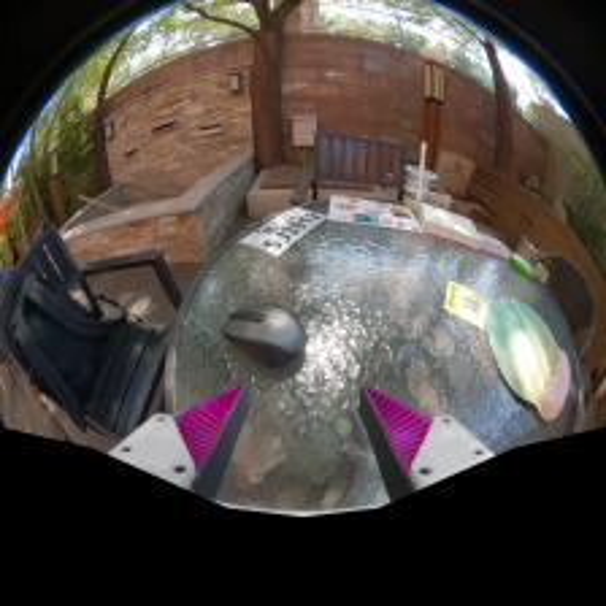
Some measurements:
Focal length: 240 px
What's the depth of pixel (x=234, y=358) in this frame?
0.24 meters.
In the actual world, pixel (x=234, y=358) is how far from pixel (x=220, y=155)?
3.30 meters.
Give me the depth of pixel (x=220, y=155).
2.61 meters.
